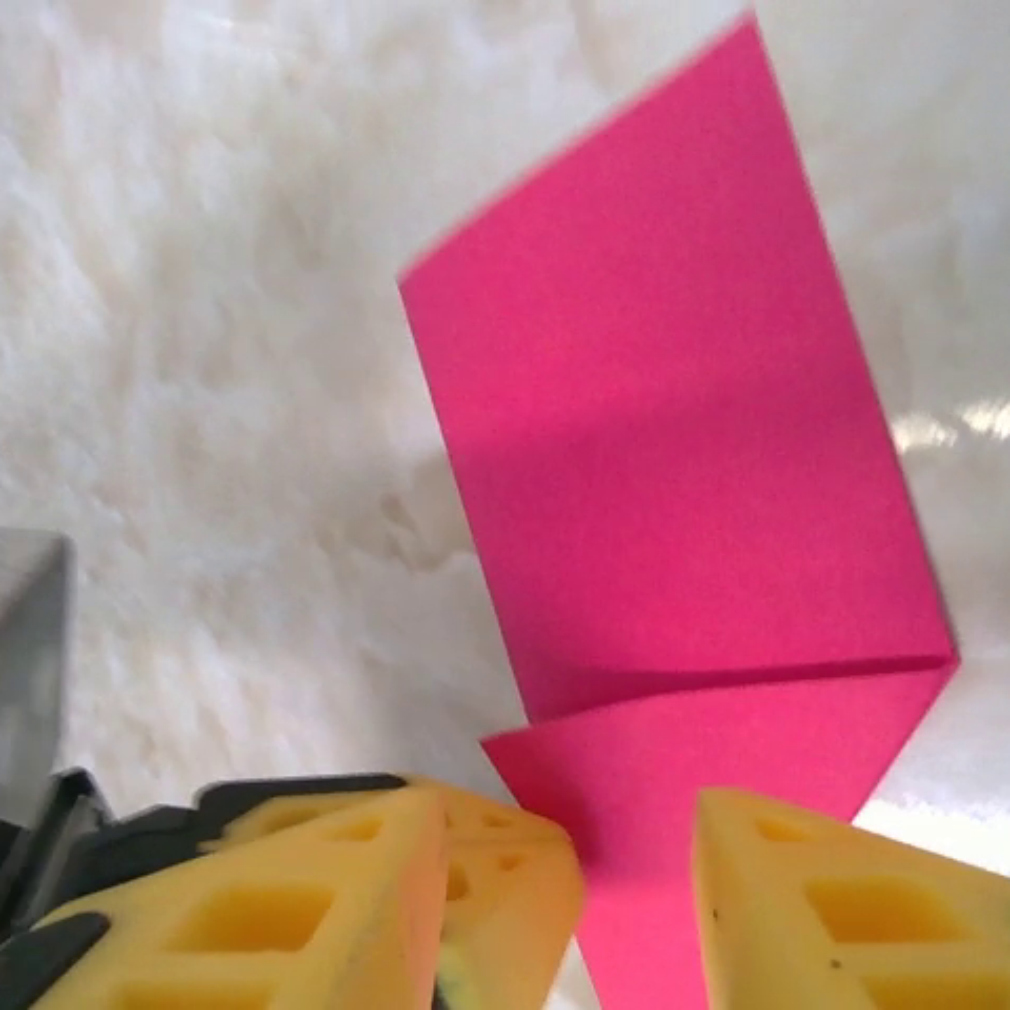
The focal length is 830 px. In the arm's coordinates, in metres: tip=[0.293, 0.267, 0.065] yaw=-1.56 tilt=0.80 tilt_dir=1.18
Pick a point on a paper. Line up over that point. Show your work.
Paper: pixel (714, 588)
Going straight down, the gripper lands at: (812, 686)
Error right in the image ~ -0.020 m
Error up in the image ~ 0.013 m
Image right, in the arm's axes = (cos(yaw), sin(yaw)) = (cos(-1.56), sin(-1.56)) = (0.011, -1.000)
Image up, in the arm's axes = (-sin(yaw), cos(yaw)) = (1.000, 0.011)
Move = error right * image right + error up * image up = -0.020 * (0.011, -1.000) + 0.013 * (1.000, 0.011) = (0.013, 0.020) m
New position = tip + move = (0.293, 0.267) + (0.013, 0.020) = (0.306, 0.287) m
Distance to move = sqrt(0.013**2 + 0.020**2) = 0.024 m
Lined up before moving (within 0.02 m)? 0.024 >= 0.02, so no
